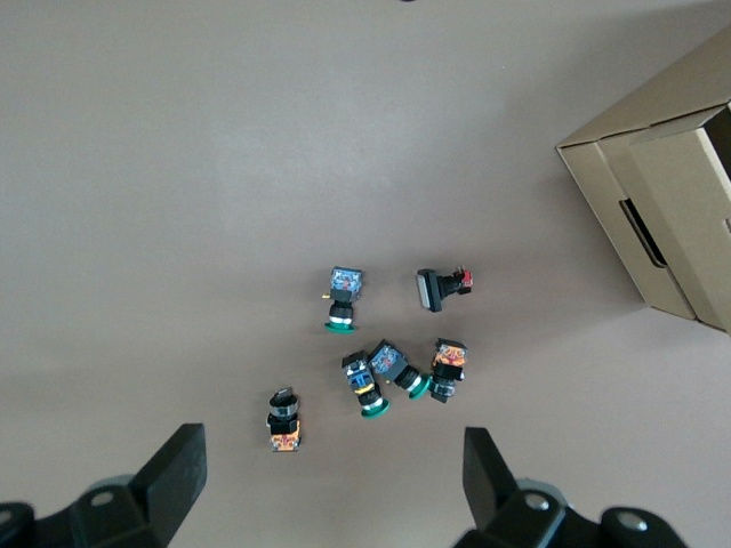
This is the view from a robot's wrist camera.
Determine how far the end effector tips are from the tan cardboard box near <668, 201>. In cm, please. No need to be exact. Digits only. 39
